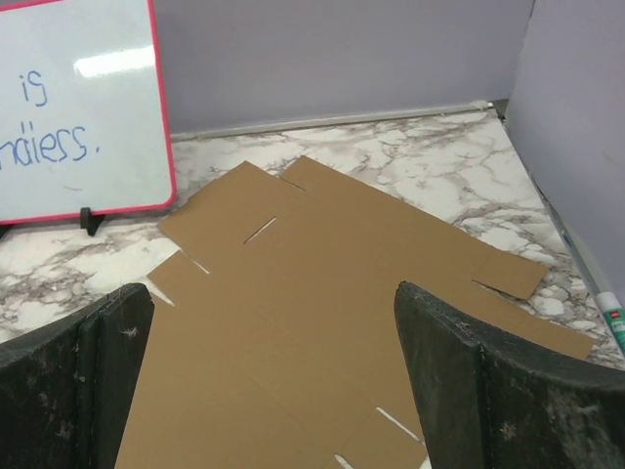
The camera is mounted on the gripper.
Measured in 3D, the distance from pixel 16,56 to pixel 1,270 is 30.1 cm.
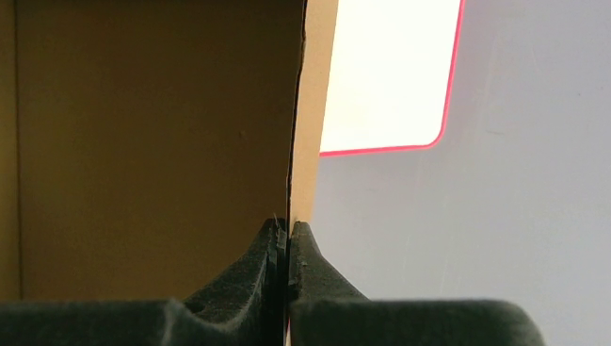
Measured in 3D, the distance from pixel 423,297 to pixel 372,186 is 19.5 cm.
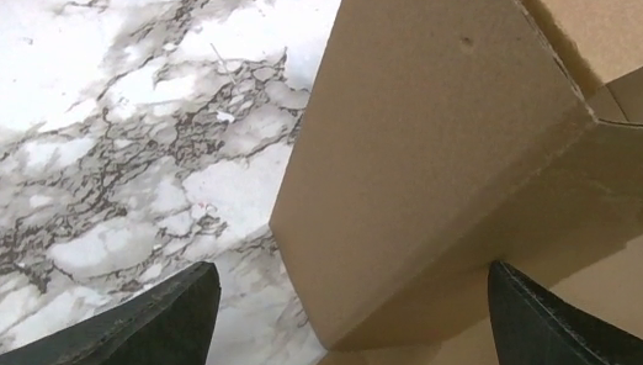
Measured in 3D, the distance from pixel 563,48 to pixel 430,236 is 5.9 cm.
